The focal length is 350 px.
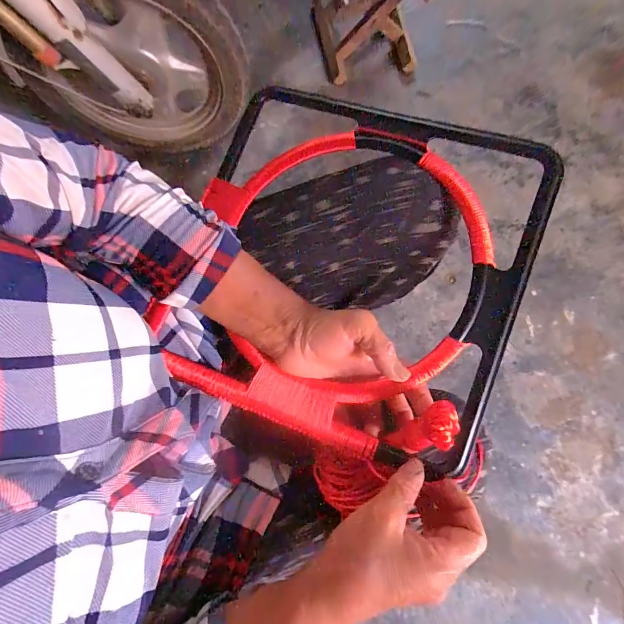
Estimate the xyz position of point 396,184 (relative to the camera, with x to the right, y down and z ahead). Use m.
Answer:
(0.083, -0.124, 0.341)

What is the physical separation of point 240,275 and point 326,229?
0.099 meters

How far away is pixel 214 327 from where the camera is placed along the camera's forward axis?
377 mm

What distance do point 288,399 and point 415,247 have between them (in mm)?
193

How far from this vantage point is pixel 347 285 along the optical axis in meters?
0.368

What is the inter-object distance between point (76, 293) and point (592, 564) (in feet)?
3.048

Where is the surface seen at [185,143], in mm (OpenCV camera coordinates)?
(-307, -409, 845)

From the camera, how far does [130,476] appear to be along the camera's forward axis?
0.799 feet

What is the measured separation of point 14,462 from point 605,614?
0.948 metres

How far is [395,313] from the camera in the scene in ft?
2.453

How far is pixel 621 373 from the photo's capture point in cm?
72.1

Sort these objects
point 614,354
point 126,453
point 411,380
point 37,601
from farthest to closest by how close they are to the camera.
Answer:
point 614,354 > point 411,380 > point 126,453 > point 37,601

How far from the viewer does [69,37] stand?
53.3cm

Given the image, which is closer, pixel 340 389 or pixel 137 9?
pixel 340 389

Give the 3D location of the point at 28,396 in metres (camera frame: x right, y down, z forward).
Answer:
(-0.157, 0.046, 0.193)

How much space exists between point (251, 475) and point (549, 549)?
65.9cm

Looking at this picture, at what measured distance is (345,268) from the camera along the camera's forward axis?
0.354 m

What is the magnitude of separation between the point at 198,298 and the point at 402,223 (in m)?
0.204

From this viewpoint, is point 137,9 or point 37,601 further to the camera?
point 137,9

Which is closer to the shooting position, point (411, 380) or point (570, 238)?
point (411, 380)

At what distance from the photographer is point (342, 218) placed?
0.340 meters

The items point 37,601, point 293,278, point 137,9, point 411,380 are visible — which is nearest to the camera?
point 37,601

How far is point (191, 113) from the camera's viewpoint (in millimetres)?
797
